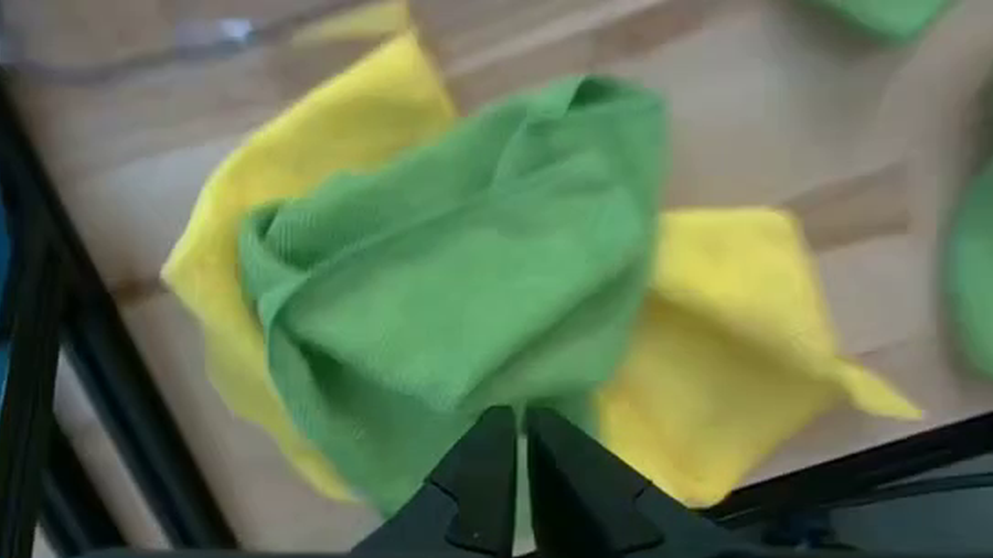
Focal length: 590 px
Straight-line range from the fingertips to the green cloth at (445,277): ten centimetres.
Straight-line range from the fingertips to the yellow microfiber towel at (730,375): eighteen centimetres.
